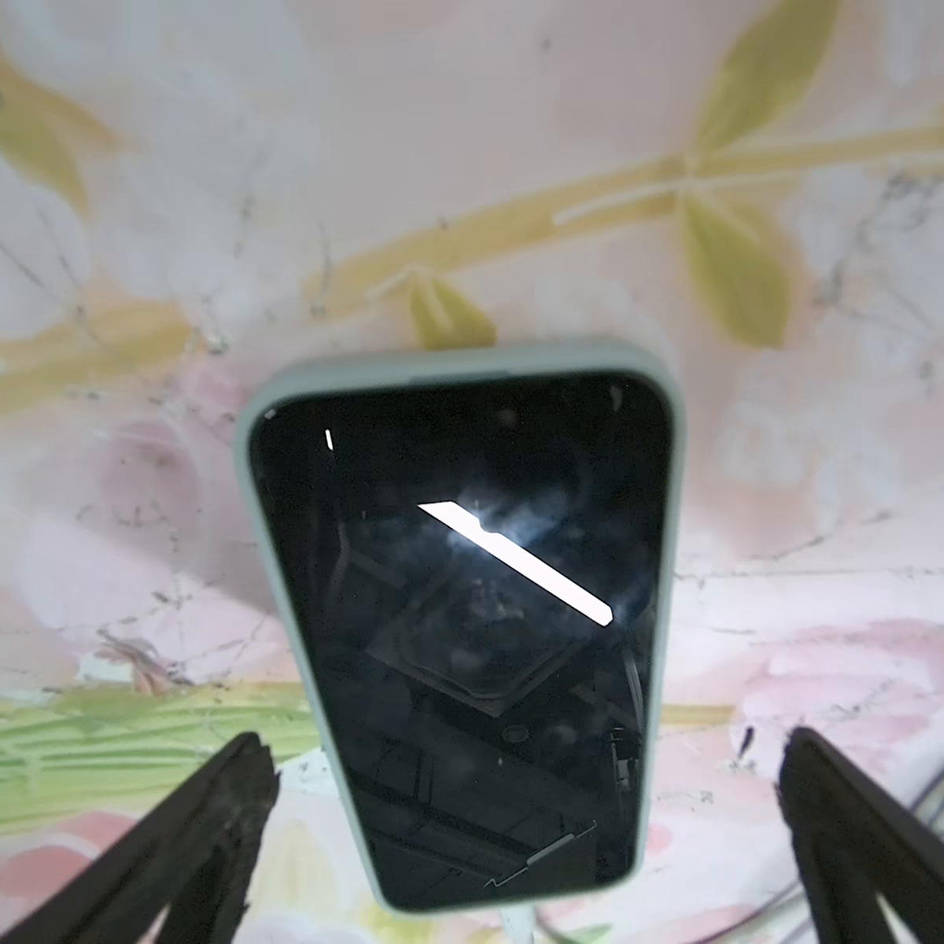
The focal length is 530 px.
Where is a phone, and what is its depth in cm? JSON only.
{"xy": [464, 486], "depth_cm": 9.0}
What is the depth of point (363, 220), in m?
0.081
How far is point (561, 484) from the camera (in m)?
0.092
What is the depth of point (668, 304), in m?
0.092
